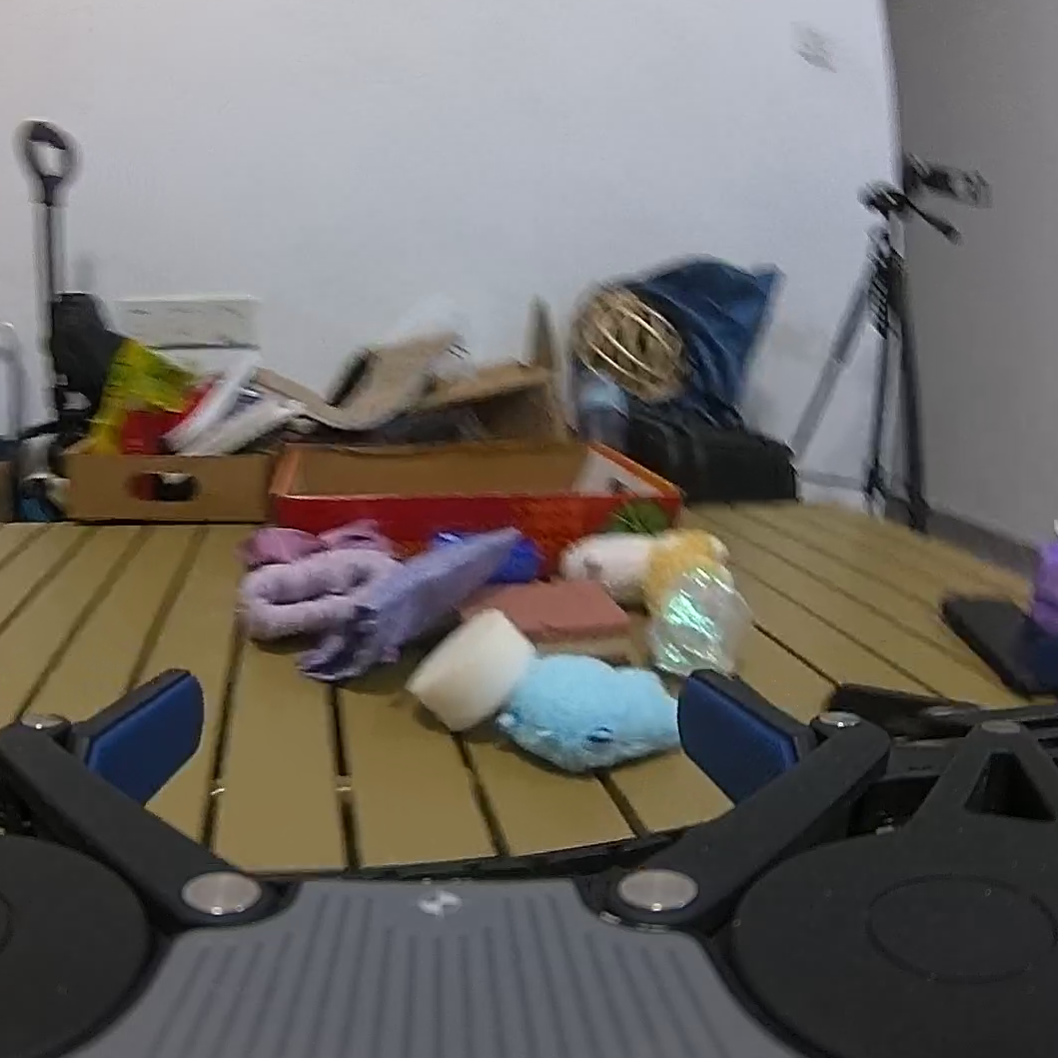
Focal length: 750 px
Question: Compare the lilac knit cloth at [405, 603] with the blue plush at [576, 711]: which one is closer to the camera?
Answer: the blue plush

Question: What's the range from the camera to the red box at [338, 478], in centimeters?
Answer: approximately 78.2 centimeters

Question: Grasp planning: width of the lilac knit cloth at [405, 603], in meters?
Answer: approximately 0.039 meters

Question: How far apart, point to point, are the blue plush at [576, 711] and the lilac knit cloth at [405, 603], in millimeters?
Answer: approximately 114 millimeters

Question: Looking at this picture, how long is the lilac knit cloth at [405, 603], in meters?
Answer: approximately 0.144 meters

